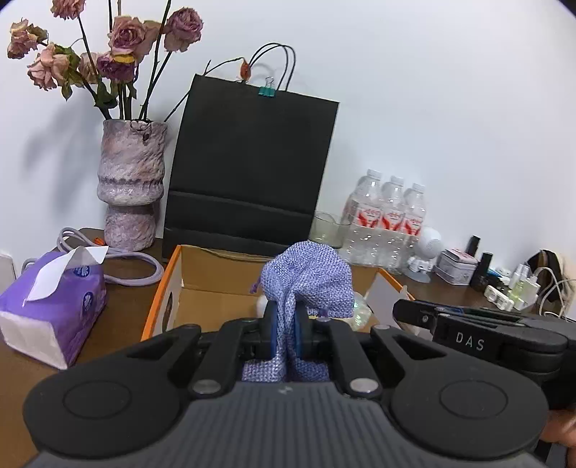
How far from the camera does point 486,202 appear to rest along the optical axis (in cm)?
65.5

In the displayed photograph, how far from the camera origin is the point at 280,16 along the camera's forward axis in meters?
0.412

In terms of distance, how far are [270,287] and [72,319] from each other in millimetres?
212

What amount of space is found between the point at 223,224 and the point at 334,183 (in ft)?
0.867

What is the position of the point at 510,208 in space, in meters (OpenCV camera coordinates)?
(0.769, -0.114, 0.681)

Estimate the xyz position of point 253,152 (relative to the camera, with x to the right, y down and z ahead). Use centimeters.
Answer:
(-5.4, -14.5, 41.9)

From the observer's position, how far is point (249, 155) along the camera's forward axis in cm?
42.0

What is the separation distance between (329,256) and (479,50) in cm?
84.0

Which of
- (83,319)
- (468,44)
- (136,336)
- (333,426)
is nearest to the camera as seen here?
(333,426)

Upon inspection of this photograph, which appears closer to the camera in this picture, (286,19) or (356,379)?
(356,379)

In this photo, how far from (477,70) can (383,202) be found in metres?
0.520

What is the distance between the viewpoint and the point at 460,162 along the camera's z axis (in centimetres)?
59.5

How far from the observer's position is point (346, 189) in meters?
0.581

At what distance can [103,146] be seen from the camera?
36.2cm

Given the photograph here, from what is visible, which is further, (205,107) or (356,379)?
(205,107)

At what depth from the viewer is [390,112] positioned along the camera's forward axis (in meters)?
0.525

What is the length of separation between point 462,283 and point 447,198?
24.5cm

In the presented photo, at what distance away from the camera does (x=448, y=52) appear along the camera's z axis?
47.4 cm

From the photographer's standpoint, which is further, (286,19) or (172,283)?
(286,19)

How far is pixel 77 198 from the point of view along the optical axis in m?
0.483

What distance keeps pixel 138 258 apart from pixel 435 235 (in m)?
0.647

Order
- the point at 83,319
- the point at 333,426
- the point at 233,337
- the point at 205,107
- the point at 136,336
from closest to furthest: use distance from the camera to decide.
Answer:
the point at 333,426 < the point at 233,337 < the point at 83,319 < the point at 136,336 < the point at 205,107

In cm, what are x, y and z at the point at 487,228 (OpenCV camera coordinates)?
(65.1, -4.3, 69.2)
